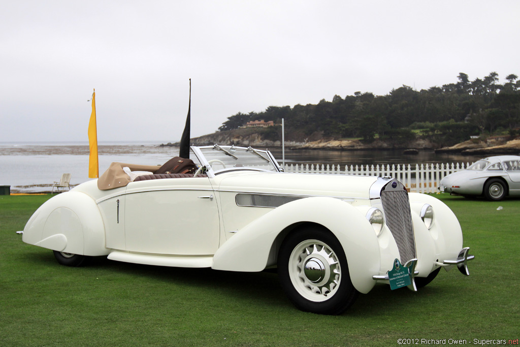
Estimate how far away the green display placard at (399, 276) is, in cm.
366.9
